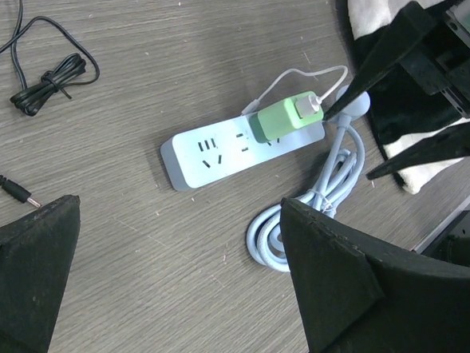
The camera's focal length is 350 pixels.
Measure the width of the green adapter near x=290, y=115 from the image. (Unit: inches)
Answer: 1.0 in
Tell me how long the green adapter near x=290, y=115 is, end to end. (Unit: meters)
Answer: 0.052 m
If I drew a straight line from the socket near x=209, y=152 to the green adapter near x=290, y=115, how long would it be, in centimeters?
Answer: 6.8 cm
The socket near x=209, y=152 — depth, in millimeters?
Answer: 273 mm
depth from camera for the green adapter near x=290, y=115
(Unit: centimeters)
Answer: 26.2 cm
